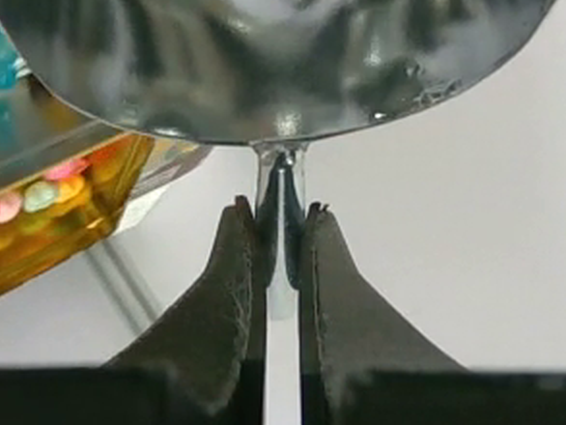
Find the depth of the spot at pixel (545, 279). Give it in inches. Roughly 19.2 inches.
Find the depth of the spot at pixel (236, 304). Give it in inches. Roughly 3.8 inches.
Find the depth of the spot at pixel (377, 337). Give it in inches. Roughly 3.4 inches.
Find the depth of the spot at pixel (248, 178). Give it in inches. Roughly 25.8 inches.
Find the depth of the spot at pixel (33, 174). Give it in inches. Roughly 13.2 inches.
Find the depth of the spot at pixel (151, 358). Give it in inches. Roughly 3.2 inches.
